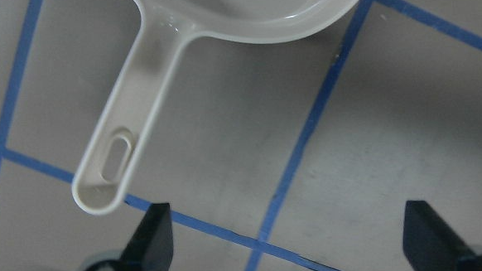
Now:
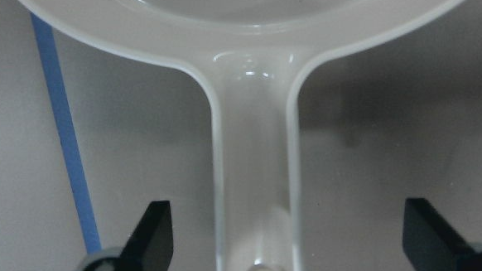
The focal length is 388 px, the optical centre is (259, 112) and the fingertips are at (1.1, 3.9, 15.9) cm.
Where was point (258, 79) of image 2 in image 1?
[172, 30]
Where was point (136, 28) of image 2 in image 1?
out of view
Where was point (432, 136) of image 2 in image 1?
[261, 121]
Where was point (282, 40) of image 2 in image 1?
[194, 16]
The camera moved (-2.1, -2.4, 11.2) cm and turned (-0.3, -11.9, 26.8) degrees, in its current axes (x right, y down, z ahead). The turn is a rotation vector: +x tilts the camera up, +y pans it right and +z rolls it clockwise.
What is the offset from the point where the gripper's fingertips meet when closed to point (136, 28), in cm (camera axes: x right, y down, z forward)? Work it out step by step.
Match in image 1: out of view, so can't triangulate
Depth ≈ 17.9 cm
Right of the camera = (x - centre x) · depth / focal length = (136 - 259) · 17.9 / 388 = -5.7 cm
Down from the camera = (y - centre y) · depth / focal length = (28 - 112) · 17.9 / 388 = -3.9 cm
Offset = (right, down, depth) - fingertips = (-5.7, -3.9, 17.9) - (1.1, 3.9, 15.9) = (-6.8, -7.8, 2.0) cm
Between the fingers? no
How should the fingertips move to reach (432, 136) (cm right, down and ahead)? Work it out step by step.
Match in image 1: (261, 121)
Lens distortion: small
With the camera's turn undone = (261, 121) rotated by (0.3, 11.9, -26.8) degrees = (343, 98)
Disparity in x = 343 - 432 = -89 px
Pixels from centre = 343 - 259 = 84 px
Depth = (focal length · move right - pixels from centre · move ahead) / disparity = (388 · (-2.1) - 84 · 11.2) / (-89) = (-814.8 - 940.8) / (-89) = -1755.6 / (-89) = 19.7 cm
Right of the camera = (x - centre x) · depth / focal length = (432 - 259) · 19.7 / 388 = 8.8 cm
Down from the camera = (y - centre y) · depth / focal length = (136 - 112) · 19.7 / 388 = 1.2 cm
Offset = (right, down, depth) - fingertips = (8.8, 1.2, 19.7) - (1.1, 3.9, 15.9) = (7.7, -2.7, 3.8) cm
Between the fingers? no
